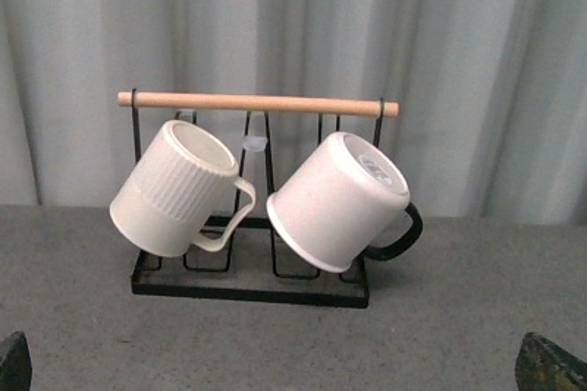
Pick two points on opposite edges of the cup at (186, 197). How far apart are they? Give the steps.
Physical span ≈ 11.4 cm
Endpoints: (150, 253), (222, 144)
Span in pixels = √((222 − 150)² + (253 − 144)²) = 131 px
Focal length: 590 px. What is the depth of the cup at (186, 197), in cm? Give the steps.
Distance = focal length × physical span / span in pixels = 590 × 11.4 / 131 = 51.3 cm
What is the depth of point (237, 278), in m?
0.58
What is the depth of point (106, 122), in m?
0.65
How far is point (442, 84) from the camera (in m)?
0.64
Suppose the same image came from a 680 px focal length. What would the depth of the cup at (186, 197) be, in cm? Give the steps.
Distance = focal length × physical span / span in pixels = 680 × 11.4 / 131 = 59.2 cm
